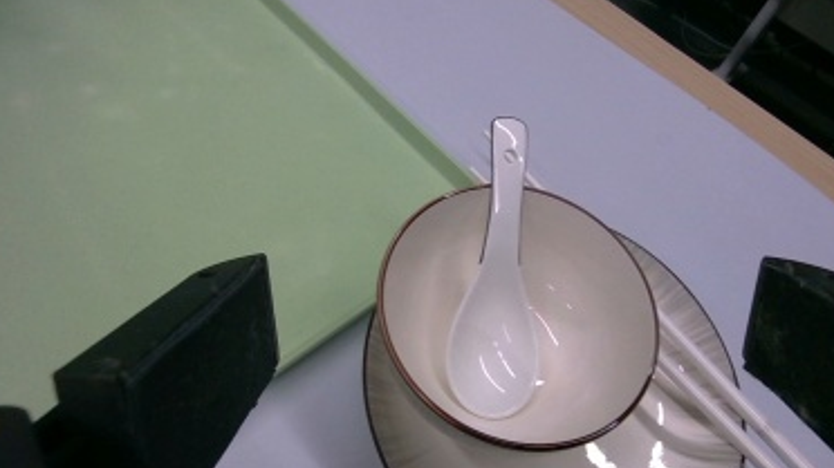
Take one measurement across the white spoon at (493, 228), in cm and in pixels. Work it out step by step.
True size ~ 13.3 cm
Edge pixels: (493, 122), (493, 417)
Apparent size = 417 - 122 = 295 px
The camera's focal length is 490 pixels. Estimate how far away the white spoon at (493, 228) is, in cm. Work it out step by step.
Depth = focal length * true size / apparent size = 490 * 13.3 / 295 = 22.1 cm
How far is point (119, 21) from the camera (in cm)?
34.0
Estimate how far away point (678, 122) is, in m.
0.396
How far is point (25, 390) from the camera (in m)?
0.205
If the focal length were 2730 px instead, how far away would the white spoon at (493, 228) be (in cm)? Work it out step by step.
Depth = focal length * true size / apparent size = 2730 * 13.3 / 295 = 123.1 cm
